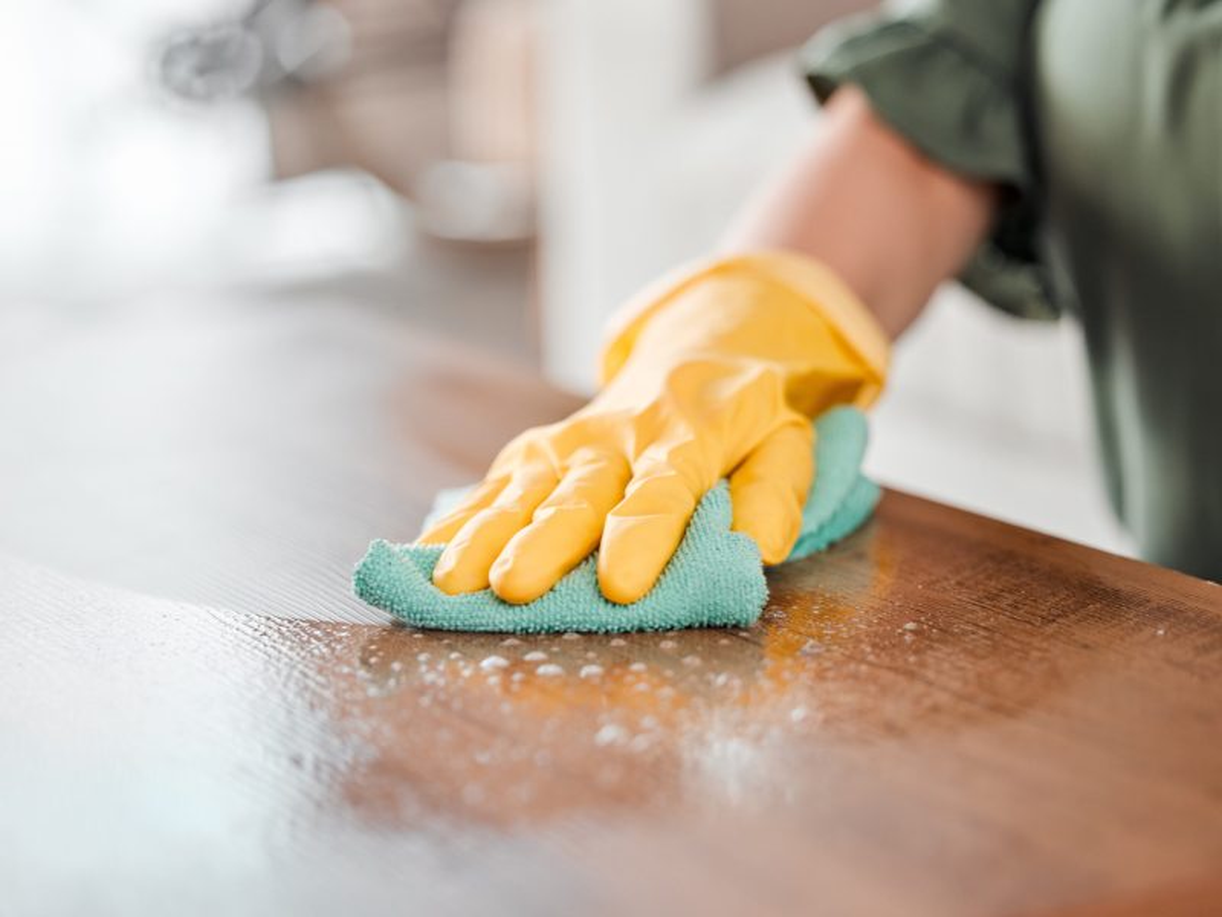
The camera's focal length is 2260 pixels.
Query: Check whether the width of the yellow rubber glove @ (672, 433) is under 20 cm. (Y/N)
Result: Y
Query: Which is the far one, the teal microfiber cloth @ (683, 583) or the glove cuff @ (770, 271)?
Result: the glove cuff
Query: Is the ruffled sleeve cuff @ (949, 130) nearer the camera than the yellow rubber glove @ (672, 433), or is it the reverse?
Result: the yellow rubber glove
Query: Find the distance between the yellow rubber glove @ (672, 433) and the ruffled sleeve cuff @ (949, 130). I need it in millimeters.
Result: 306 mm
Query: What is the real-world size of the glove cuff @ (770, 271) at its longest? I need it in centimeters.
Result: 11 cm
